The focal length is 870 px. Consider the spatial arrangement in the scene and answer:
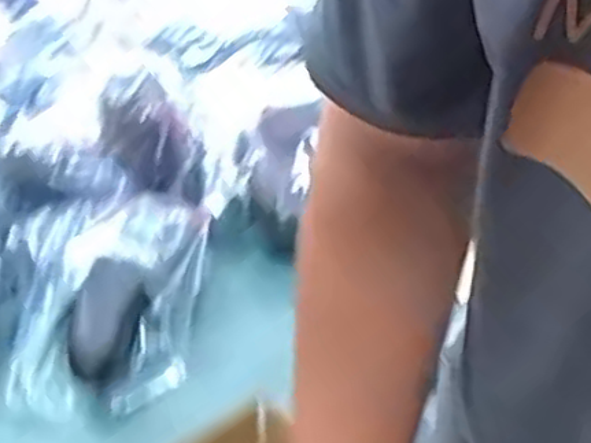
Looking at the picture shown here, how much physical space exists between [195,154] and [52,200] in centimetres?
19.0

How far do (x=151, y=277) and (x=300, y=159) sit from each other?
25.0cm

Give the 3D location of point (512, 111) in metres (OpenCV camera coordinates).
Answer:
(0.070, -0.036, 0.281)

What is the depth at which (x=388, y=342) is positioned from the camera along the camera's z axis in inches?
18.09

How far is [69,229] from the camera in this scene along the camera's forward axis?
962 mm

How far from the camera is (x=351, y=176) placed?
0.453 meters

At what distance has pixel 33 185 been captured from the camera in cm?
98.5

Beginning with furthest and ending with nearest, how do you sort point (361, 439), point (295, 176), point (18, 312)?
point (295, 176)
point (18, 312)
point (361, 439)

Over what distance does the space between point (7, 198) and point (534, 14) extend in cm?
83.5

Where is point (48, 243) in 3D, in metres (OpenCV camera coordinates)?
(-0.270, 0.024, 0.957)

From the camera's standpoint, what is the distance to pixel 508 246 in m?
0.327

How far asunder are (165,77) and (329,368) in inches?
27.15

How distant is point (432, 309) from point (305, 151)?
2.048 feet

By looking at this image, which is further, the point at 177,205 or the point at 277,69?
the point at 277,69

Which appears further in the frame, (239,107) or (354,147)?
(239,107)

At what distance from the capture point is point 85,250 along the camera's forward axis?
0.910 metres

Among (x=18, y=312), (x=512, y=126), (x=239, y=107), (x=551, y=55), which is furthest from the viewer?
(x=239, y=107)

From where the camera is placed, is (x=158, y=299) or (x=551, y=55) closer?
(x=551, y=55)

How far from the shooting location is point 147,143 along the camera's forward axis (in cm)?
103.5

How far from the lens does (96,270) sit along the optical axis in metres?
0.908

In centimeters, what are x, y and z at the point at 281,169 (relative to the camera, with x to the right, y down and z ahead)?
(-1.7, -6.4, 105.9)

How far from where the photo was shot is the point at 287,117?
1077 mm
